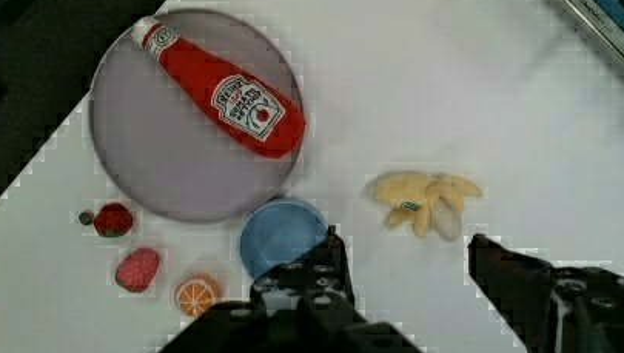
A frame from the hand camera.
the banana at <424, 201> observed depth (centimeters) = 57.0
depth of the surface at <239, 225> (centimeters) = 57.8
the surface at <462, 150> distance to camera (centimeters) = 58.2
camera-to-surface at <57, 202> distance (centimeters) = 57.8
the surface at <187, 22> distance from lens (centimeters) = 55.9
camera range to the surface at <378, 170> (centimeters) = 57.9
